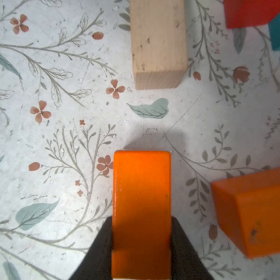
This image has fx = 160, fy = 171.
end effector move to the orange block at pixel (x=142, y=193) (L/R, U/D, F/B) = left by 0.1 centimeters, up by 2.8 centimeters, back by 0.3 centimeters
